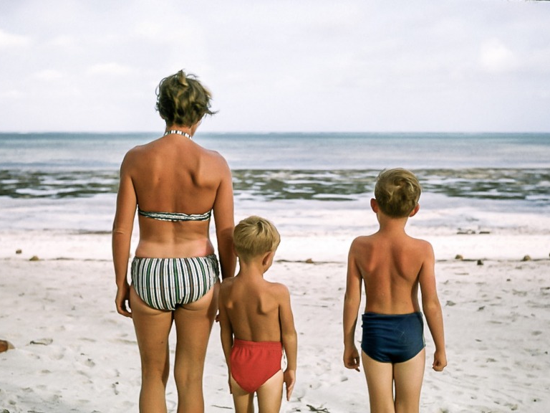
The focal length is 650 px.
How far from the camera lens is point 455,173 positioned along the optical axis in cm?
2949

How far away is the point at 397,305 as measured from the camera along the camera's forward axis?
2721 millimetres

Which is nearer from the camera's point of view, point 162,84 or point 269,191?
point 162,84

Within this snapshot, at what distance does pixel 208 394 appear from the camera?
13.8 ft

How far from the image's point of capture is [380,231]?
9.02 ft

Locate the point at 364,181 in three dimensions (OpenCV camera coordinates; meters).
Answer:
(3.41, -0.94, 24.79)

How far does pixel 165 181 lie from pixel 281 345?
0.86 metres

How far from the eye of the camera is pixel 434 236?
37.8 ft

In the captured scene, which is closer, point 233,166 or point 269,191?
point 269,191

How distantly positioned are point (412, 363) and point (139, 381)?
2.29 metres

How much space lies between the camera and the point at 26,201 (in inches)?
690

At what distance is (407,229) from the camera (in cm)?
1254

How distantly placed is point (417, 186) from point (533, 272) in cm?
584

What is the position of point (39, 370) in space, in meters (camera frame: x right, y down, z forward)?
(-1.63, 1.13, 4.53)

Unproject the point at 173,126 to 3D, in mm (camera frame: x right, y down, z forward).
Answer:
(-433, -342, 2800)

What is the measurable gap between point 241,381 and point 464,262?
6.39 meters

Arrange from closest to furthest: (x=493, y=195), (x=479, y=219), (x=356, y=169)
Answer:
(x=479, y=219), (x=493, y=195), (x=356, y=169)

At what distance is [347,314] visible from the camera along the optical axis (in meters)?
2.75

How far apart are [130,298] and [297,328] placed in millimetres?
3053

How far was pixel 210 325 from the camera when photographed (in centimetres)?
291

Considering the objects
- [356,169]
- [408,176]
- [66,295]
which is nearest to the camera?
[408,176]

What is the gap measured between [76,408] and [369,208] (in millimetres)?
12450

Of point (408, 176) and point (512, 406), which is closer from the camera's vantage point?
point (408, 176)
